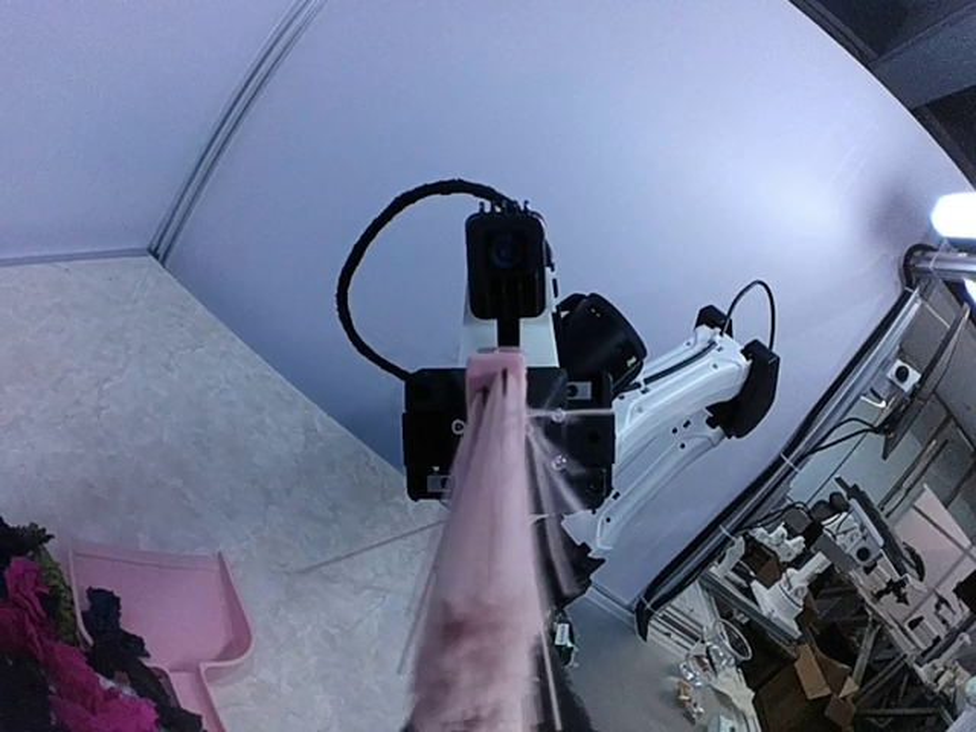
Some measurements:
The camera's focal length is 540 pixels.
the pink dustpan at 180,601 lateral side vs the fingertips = Left
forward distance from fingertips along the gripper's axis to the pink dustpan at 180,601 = 172 millimeters
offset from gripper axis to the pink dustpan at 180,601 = 244 millimeters to the left, 233 millimeters down
